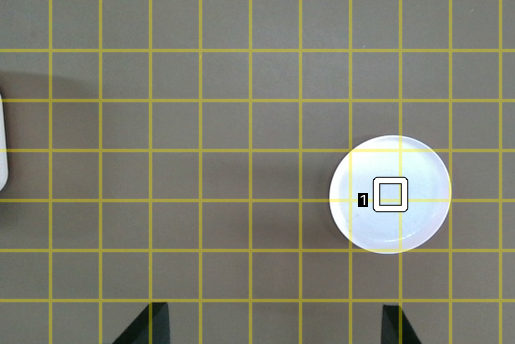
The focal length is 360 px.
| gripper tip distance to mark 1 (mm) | 430 |
